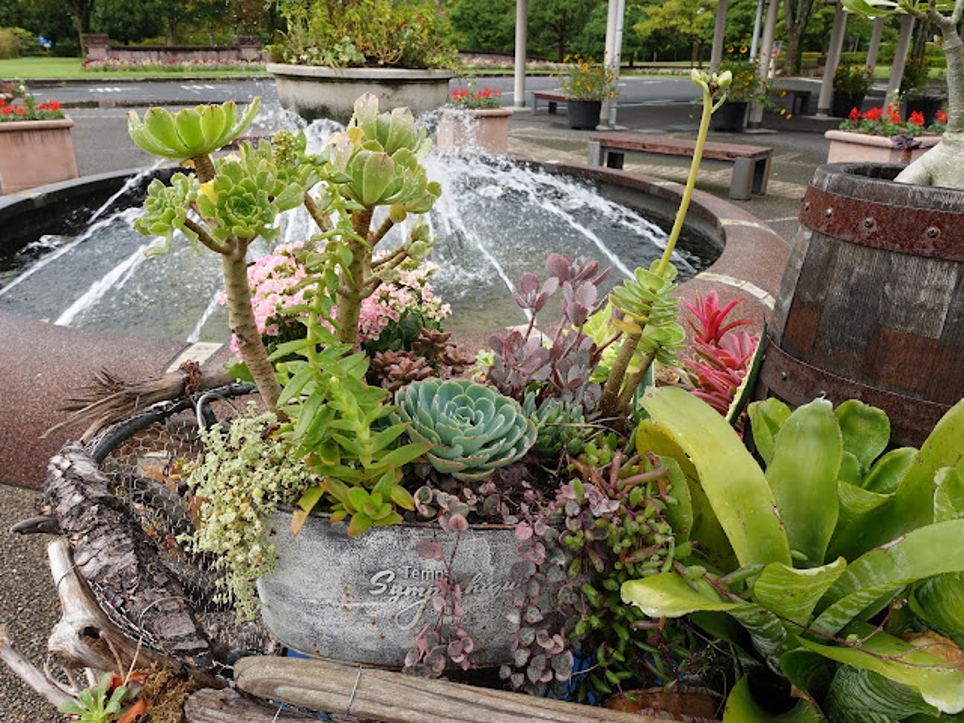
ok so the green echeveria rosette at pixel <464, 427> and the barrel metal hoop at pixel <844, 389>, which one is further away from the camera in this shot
the barrel metal hoop

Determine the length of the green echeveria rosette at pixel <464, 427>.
160 mm

